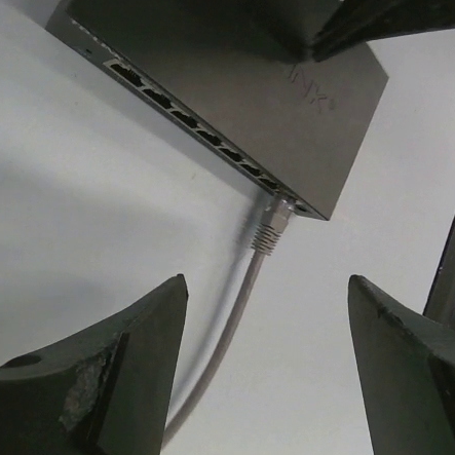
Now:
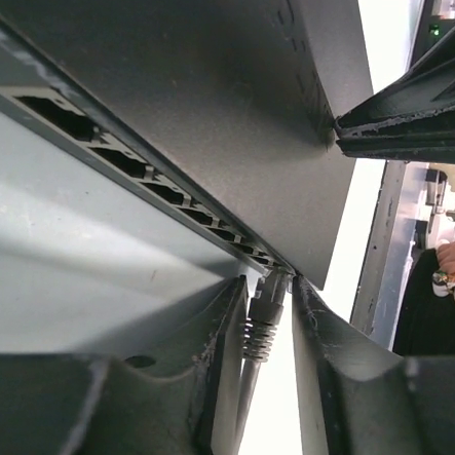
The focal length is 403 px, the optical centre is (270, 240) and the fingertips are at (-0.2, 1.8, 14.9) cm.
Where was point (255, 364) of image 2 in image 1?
[259, 254]
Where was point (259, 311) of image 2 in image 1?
[265, 217]
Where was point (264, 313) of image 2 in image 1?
[268, 220]
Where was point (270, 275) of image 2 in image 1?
[277, 196]
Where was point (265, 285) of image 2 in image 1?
[274, 203]
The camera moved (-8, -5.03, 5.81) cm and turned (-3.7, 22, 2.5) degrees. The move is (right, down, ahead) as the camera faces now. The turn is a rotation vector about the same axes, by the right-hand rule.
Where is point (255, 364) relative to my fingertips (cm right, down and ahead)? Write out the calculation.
In image 1: (259, 254)
Lens distortion: small
Corrected for the turn = (259, 254) rotated by (3.7, -22, -2.5) degrees = (94, 232)
Shift in x = 94 − 255 = -161 px
Pixels from centre = 94 − 270 = -176 px
Depth = (focal length × move right − pixels from centre × move ahead) ÷ shift = (403 × (-8) − (-176) × 5.81) ÷ (-161) = (-3224 − (-1022.56)) ÷ (-161) = -2201.44 ÷ (-161) = 13.7 cm
Right of the camera = (x − centre x) × depth ÷ focal length = (255 − 270) × 13.7 ÷ 403 = -0.5 cm
Down from the camera = (y − centre y) × depth ÷ focal length = (364 − 240) × 13.7 ÷ 403 = 4.2 cm
From the fingertips = (right, down, depth) − fingertips = (-0.5, 4.2, 13.7) − (-0.2, 1.8, 14.9) = (-0.3, 2.4, -1.2) cm
Between the fingers? maybe
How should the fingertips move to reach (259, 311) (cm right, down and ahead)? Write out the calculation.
In image 1: (265, 217)
Lens distortion: small
Corrected for the turn = (265, 217) rotated by (3.7, -22, -2.5) degrees = (99, 191)
Shift in x = 99 − 259 = -160 px
Pixels from centre = 99 − 270 = -171 px
Depth = (focal length × move right − pixels from centre × move ahead) ÷ shift = (403 × (-8) − (-171) × 5.81) ÷ (-160) = (-3224 − (-993.51)) ÷ (-160) = -2230.49 ÷ (-160) = 13.9 cm
Right of the camera = (x − centre x) × depth ÷ focal length = (259 − 270) × 13.9 ÷ 403 = -0.4 cm
Down from the camera = (y − centre y) × depth ÷ focal length = (311 − 240) × 13.9 ÷ 403 = 2.4 cm
From the fingertips = (right, down, depth) − fingertips = (-0.4, 2.4, 13.9) − (-0.2, 1.8, 14.9) = (-0.2, 0.6, -1.0) cm
Between the fingers? yes
